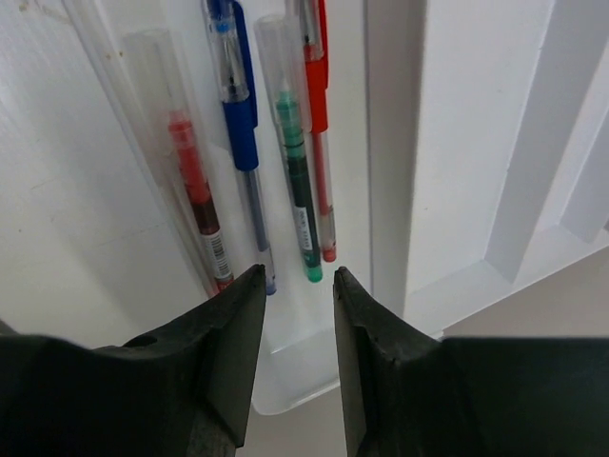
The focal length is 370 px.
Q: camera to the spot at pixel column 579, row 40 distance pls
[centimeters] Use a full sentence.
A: Looking through the camera, the spot at pixel column 579, row 40 is about 17.3 centimeters away.
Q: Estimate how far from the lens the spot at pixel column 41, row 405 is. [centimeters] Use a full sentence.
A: From the lens, the spot at pixel column 41, row 405 is about 3.5 centimeters away.
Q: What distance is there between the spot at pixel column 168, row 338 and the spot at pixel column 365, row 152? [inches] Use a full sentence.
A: Going straight from the spot at pixel column 168, row 338 to the spot at pixel column 365, row 152 covers 5.4 inches.
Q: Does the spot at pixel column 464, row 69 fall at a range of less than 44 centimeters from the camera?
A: Yes
